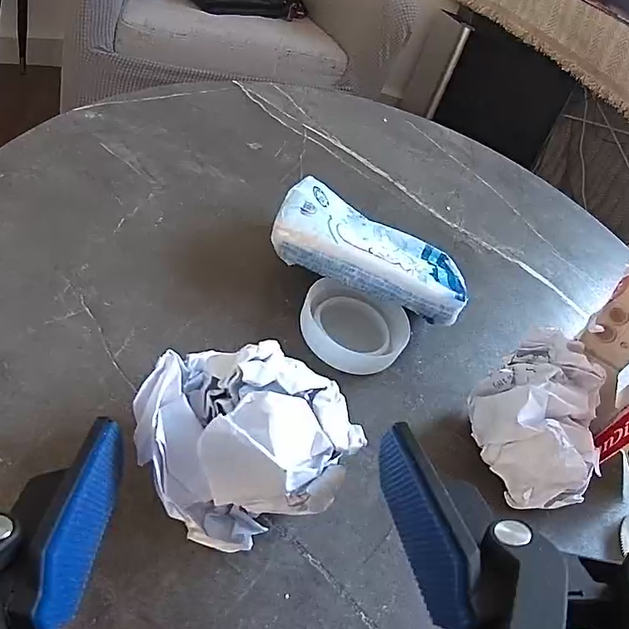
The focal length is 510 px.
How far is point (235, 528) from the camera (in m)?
0.116
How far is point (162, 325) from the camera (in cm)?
17.0
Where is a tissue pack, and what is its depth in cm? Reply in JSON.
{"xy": [324, 237], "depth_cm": 17.1}
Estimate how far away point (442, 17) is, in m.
1.346
